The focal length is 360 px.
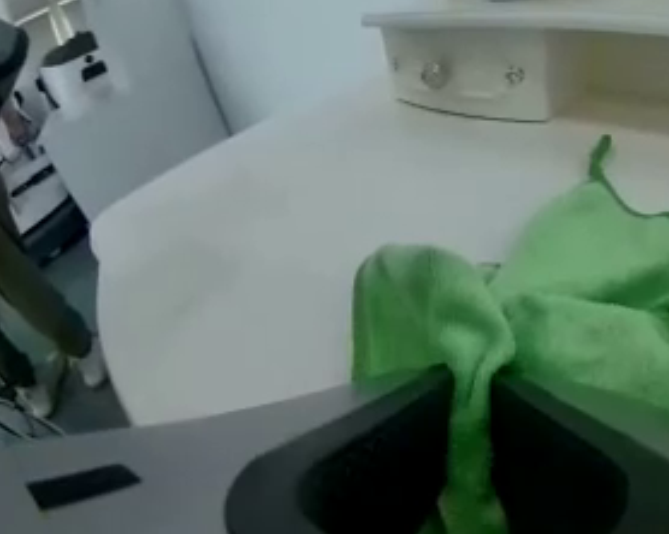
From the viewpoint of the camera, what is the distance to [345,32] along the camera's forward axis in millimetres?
540

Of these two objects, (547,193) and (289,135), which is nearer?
(547,193)

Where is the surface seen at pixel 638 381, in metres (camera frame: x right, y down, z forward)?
(0.091, 0.043, 0.089)

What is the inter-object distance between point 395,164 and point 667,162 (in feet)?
0.624

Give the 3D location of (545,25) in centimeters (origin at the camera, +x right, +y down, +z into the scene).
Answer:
(12.2, -15.0, 16.5)

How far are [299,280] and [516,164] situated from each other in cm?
15.0

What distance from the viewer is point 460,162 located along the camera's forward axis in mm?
229

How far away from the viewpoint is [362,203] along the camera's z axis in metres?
0.232

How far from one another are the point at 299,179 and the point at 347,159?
4.0 cm

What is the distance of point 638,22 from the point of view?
12.0 cm

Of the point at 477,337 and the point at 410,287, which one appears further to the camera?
the point at 410,287

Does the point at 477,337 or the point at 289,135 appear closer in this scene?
the point at 477,337

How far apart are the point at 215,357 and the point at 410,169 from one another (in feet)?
0.536

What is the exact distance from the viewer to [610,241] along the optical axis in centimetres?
12.1

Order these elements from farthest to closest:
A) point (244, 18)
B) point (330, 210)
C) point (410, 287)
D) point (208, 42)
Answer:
point (208, 42)
point (244, 18)
point (330, 210)
point (410, 287)

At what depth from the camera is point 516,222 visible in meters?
0.172

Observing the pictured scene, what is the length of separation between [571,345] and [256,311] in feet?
0.481

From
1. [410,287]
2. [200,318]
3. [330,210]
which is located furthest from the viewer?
[330,210]

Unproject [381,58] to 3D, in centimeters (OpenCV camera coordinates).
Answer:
(5.5, -32.1, 51.1)

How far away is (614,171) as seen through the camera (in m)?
0.167

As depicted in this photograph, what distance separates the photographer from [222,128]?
1.366 meters

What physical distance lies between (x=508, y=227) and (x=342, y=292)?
9.1cm

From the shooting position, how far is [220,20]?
89.9 centimetres
